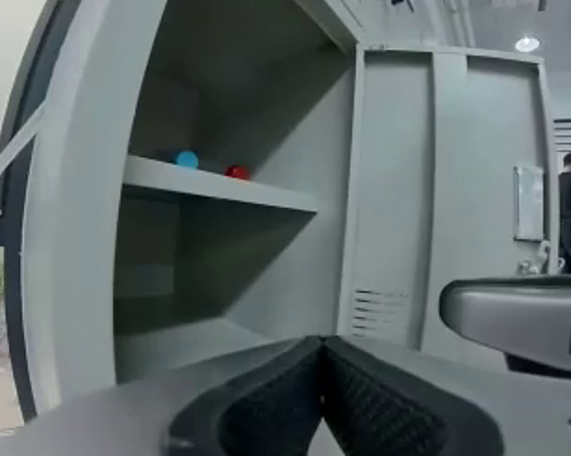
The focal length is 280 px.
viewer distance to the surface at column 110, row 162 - 12.4 centimetres
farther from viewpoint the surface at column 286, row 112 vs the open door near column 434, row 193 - The surface at column 286, row 112
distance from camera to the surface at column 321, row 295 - 35.8 centimetres
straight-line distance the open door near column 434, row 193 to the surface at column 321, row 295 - 18.9 centimetres
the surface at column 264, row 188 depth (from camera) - 30.0 centimetres
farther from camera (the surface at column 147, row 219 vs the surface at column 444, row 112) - The surface at column 147, row 219
